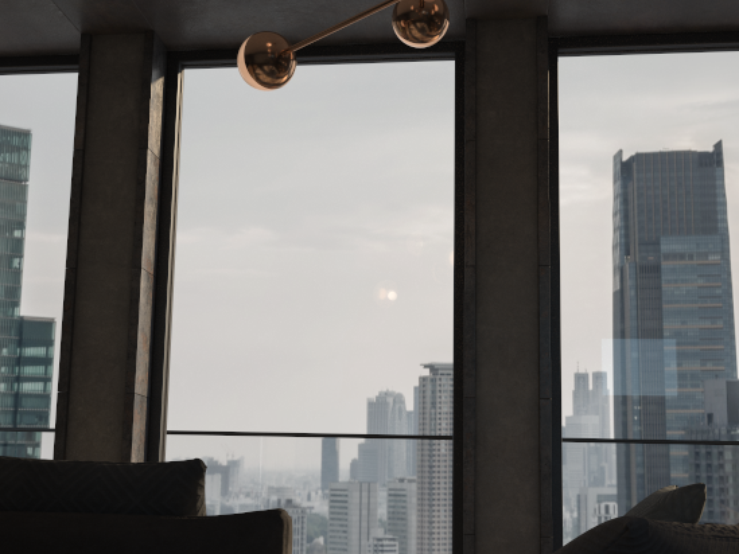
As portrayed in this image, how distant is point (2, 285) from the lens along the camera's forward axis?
600cm

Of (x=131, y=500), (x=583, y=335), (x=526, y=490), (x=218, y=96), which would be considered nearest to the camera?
(x=131, y=500)

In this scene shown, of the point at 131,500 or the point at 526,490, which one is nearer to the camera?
the point at 131,500

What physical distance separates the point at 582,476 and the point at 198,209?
228 cm

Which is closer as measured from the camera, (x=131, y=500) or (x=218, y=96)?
(x=131, y=500)

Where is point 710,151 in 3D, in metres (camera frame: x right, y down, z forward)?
(1.61, -0.60, 5.75)

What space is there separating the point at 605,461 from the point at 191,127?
2.62 meters

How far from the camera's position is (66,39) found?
598 cm

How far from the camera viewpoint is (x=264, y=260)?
588cm

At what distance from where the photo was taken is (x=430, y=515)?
5.55 m

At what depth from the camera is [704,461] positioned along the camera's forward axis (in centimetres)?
547

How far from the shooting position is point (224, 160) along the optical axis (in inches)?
236

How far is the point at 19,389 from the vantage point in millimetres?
5888

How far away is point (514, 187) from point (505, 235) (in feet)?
0.76

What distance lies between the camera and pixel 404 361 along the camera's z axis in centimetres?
571

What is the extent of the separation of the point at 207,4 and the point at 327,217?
1.17m

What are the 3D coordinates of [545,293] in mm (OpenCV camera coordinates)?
(790, 77, 5399)

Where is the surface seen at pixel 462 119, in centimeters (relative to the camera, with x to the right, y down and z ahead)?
(45, -77, 587)

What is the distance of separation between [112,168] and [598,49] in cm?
244

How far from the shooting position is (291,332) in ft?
19.0

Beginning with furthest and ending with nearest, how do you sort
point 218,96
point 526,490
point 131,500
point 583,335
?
point 218,96 > point 583,335 > point 526,490 > point 131,500

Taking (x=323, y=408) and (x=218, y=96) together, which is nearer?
(x=323, y=408)

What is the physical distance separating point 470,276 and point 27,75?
2619mm
